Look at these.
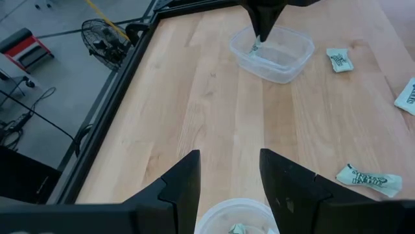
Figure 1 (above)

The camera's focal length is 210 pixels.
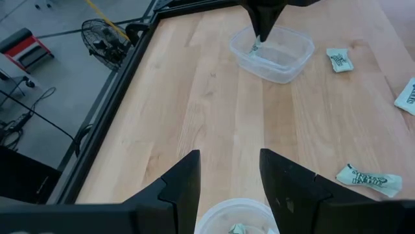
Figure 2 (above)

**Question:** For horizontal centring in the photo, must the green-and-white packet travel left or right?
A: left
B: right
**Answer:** A

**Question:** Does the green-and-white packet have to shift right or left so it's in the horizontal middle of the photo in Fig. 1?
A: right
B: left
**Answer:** B

